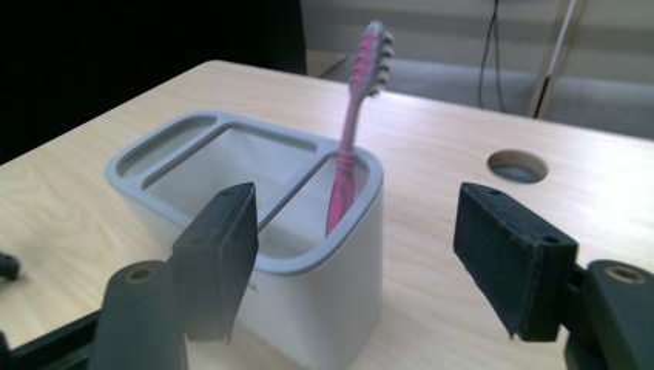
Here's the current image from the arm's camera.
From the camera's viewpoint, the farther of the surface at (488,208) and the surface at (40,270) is the surface at (40,270).
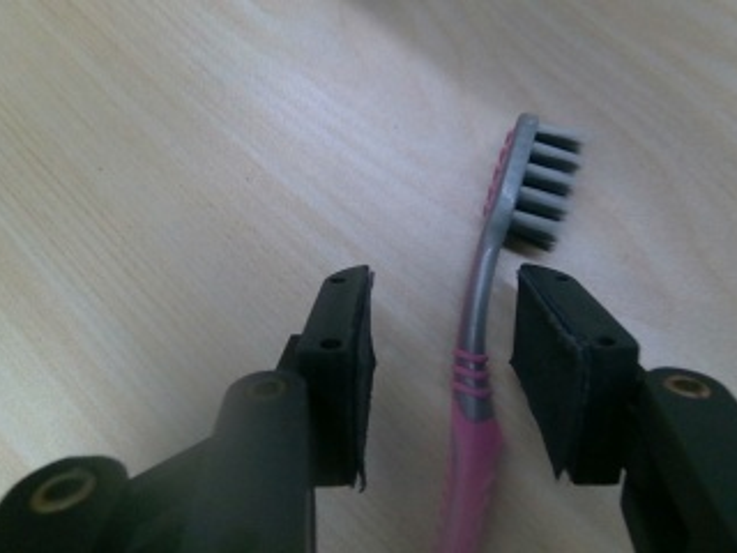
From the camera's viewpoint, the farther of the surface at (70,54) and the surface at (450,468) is the surface at (70,54).
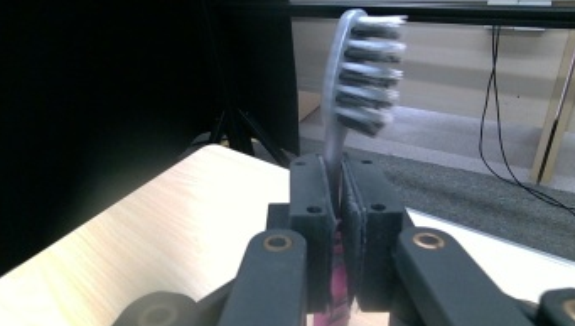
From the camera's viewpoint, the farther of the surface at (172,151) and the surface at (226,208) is the surface at (172,151).
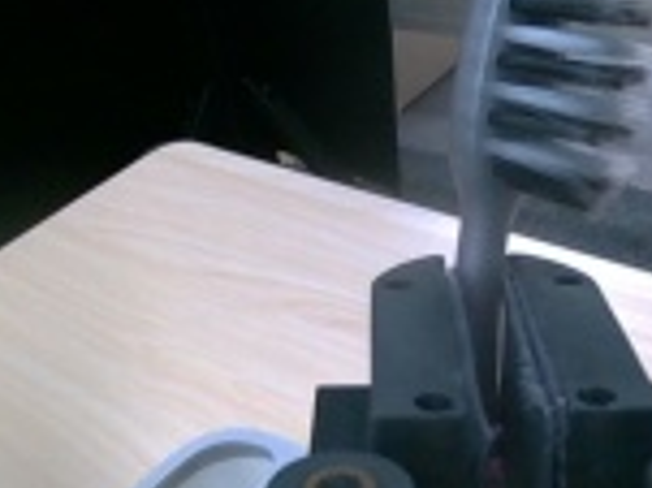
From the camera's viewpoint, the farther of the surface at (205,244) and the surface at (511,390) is the surface at (205,244).
